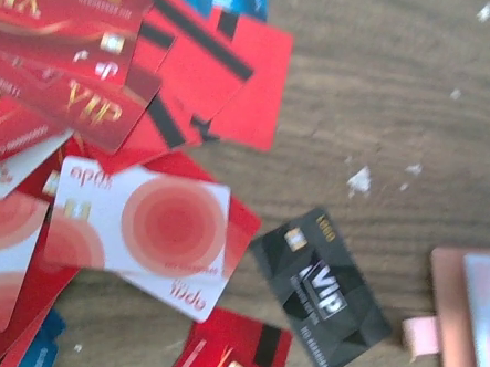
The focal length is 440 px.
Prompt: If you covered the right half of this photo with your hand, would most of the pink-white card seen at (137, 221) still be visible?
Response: Yes

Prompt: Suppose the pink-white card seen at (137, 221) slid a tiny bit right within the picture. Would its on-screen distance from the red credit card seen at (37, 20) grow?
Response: Yes

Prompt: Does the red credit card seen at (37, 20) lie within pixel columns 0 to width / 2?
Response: Yes

